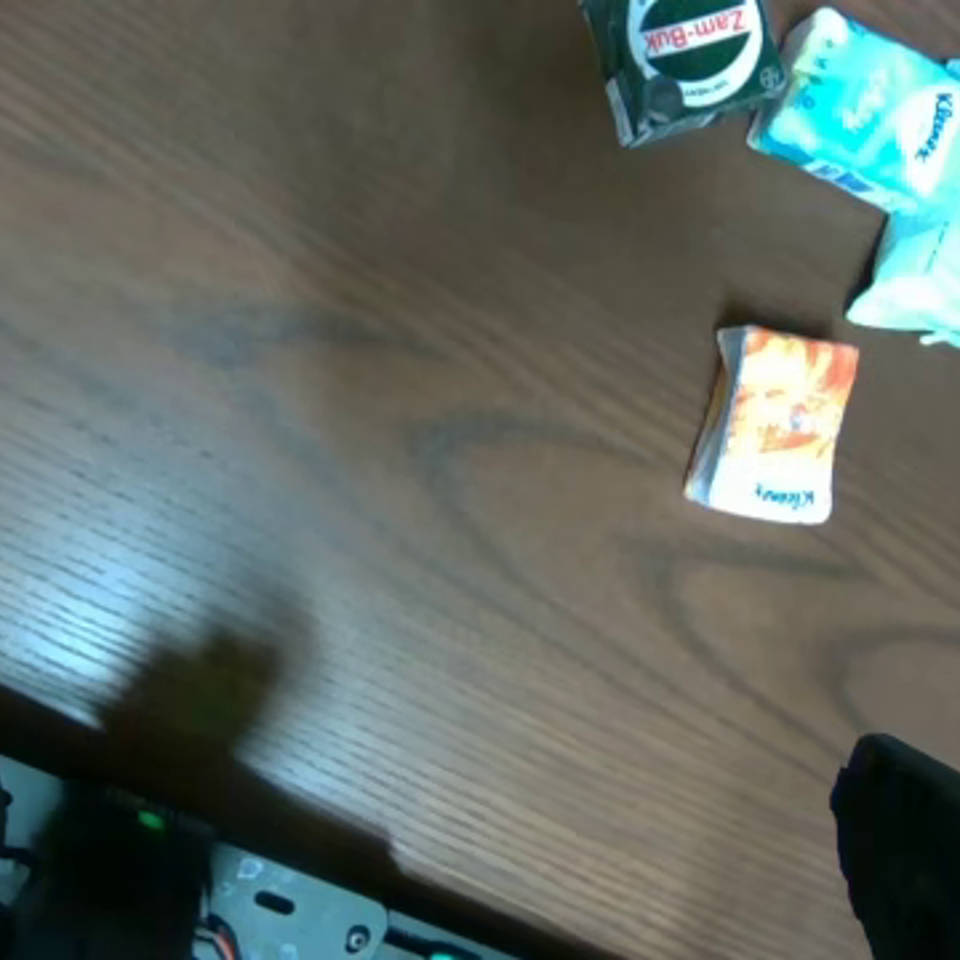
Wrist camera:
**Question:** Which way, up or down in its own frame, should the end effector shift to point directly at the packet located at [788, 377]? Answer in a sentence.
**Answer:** Move down.

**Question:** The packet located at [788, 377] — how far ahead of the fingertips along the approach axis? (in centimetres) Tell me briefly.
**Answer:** Close to 24.7 centimeters.

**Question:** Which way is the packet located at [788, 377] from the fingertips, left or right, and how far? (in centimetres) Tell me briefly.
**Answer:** Should be 14.5 centimeters right.

